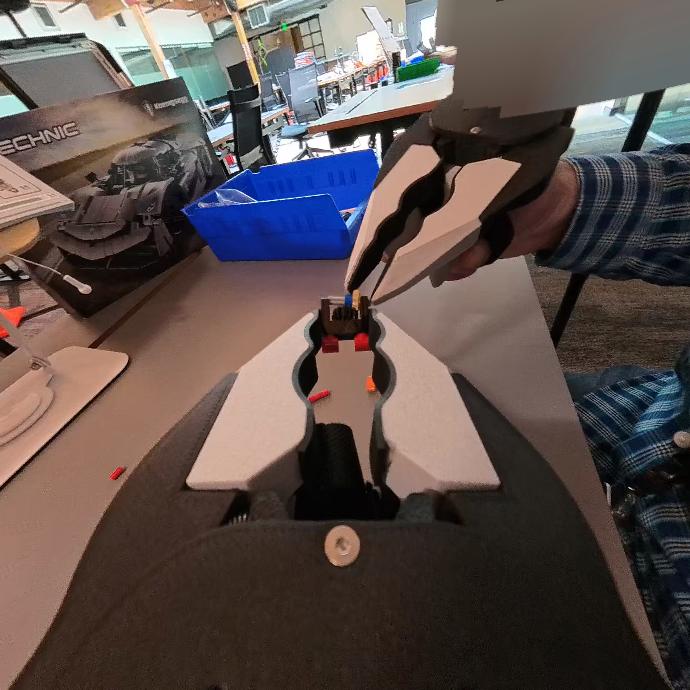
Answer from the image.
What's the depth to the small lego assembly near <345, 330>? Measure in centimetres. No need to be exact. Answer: Maybe 14 cm.
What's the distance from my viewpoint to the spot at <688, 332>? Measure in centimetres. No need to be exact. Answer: About 109 cm from the camera.
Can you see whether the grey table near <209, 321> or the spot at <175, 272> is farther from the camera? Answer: The spot at <175, 272> is the more distant one.
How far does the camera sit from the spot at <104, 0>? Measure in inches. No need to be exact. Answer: 188 in or so.
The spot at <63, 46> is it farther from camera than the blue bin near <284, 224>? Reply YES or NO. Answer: YES
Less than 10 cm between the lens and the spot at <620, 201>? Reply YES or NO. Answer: NO
